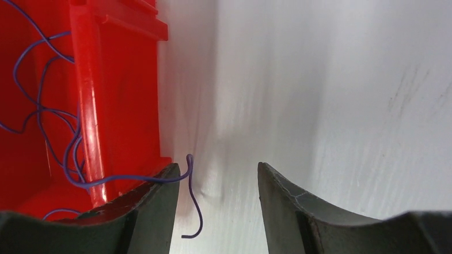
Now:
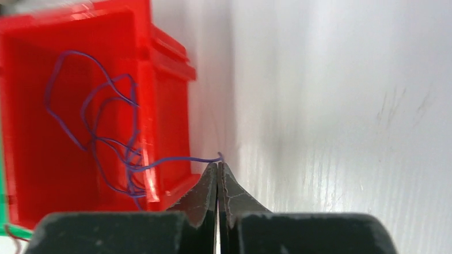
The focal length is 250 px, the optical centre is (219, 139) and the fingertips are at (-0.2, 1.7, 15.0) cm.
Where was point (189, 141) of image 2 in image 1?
[158, 116]
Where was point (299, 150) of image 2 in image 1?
[290, 137]
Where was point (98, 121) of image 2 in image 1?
[42, 85]
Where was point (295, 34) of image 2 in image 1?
out of view
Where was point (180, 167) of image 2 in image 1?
[144, 150]
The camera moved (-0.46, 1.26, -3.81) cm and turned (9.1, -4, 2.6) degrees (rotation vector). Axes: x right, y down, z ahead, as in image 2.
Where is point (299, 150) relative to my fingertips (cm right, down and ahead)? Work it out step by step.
Same point in image 1: (290, 137)
Lens distortion: small
Without the rotation = (290, 137) rotated by (-9.1, 4, -2.6) degrees = (311, 174)
Parallax in y = 174 − 150 = 24 px
Pixels from centre = 174 − 139 = 35 px
Depth = (focal length × move down − pixels from centre × move ahead) / parallax = (250 × 1.26 − 35 × (-3.81)) / 24 = (315 − (-133.35)) / 24 = 448.35 / 24 = 18.7 cm
Right of the camera = (x − centre x) × depth / focal length = (299 − 219) × 18.7 / 250 = 6.0 cm
Down from the camera = (y − centre y) × depth / focal length = (150 − 139) × 18.7 / 250 = 0.8 cm
Offset = (right, down, depth) − fingertips = (6.0, 0.8, 18.7) − (-0.2, 1.7, 15.0) = (6.2, -0.9, 3.7) cm
Would the fingertips close on that exact spot? no
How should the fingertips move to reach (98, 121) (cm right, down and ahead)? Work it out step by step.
Same point in image 1: (42, 85)
Lens distortion: small
Without the rotation = (42, 85) rotated by (-9.1, 4, -2.6) degrees = (69, 134)
Parallax in x = 69 − 98 = -29 px
Pixels from centre = 69 − 219 = -150 px
Depth = (focal length × move right − pixels from centre × move ahead) / parallax = (250 × (-0.46) − (-150) × (-3.81)) / (-29) = (-115 − 571.5) / (-29) = -686.5 / (-29) = 23.7 cm
Right of the camera = (x − centre x) × depth / focal length = (98 − 219) × 23.7 / 250 = -11.5 cm
Down from the camera = (y − centre y) × depth / focal length = (121 − 139) × 23.7 / 250 = -1.7 cm
Offset = (right, down, depth) − fingertips = (-11.5, -1.7, 23.7) − (-0.2, 1.7, 15.0) = (-11.3, -3.4, 8.7) cm
Would the fingertips close on that exact spot? no
